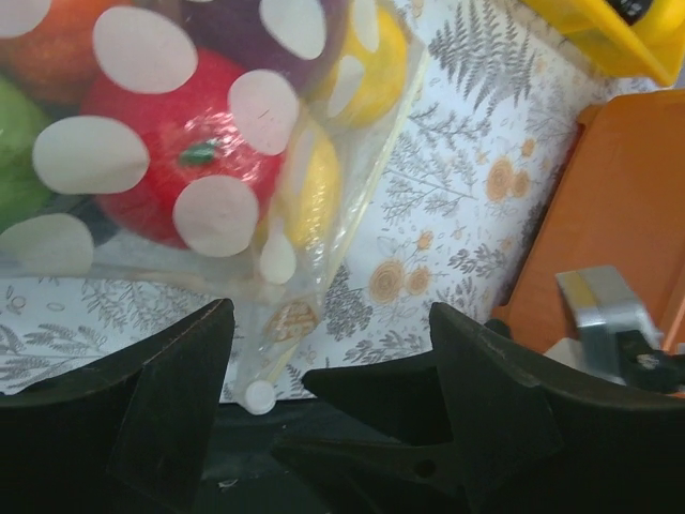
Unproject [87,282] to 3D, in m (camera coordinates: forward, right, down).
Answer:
(0.230, -0.136, 0.012)

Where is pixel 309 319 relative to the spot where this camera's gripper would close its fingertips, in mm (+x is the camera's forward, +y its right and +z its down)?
(59, -11, 11)

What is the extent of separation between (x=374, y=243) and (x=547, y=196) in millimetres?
272

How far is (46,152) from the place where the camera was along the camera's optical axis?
11.6 cm

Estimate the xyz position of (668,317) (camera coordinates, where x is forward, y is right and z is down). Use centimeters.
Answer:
(34.7, 28.0, 4.7)

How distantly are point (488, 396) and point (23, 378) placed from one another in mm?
241

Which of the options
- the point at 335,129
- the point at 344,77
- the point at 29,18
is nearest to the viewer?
the point at 29,18

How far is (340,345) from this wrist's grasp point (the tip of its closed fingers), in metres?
0.214

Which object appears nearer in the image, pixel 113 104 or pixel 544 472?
pixel 544 472

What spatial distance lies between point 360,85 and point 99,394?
18.0 cm

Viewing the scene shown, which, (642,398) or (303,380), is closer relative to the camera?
(642,398)

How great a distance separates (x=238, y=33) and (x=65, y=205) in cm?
8.0

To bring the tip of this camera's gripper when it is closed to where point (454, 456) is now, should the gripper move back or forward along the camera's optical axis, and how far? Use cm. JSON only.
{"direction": "forward", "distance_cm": 2.6}

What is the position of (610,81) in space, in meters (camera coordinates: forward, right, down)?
(0.516, 0.344, -0.223)

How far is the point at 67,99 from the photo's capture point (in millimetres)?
121

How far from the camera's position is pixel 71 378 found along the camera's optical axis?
0.080 metres

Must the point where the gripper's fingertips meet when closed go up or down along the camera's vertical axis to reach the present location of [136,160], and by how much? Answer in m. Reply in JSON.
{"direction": "up", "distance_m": 0.048}

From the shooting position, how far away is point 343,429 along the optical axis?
15.14 inches

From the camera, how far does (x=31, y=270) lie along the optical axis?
12.8cm

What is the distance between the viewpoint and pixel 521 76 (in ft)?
1.345

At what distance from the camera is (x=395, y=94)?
253 millimetres

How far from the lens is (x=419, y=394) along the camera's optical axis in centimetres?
23.9

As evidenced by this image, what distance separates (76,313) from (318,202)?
0.487 ft

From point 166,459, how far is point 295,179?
120 millimetres

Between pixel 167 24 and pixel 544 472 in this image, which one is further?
pixel 167 24

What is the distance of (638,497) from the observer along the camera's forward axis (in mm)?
54

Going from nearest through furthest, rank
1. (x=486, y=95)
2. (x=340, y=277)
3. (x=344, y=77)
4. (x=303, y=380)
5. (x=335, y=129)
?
1. (x=344, y=77)
2. (x=335, y=129)
3. (x=303, y=380)
4. (x=340, y=277)
5. (x=486, y=95)
